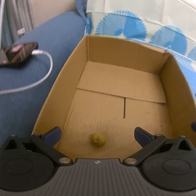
the phone at (9, 55) z distance from camera:
7 in
range to the open cardboard box at (59, 81):
8 in
shallower of the yellow-green fruit at (98, 140) and the sofa at (18, 102):
The sofa
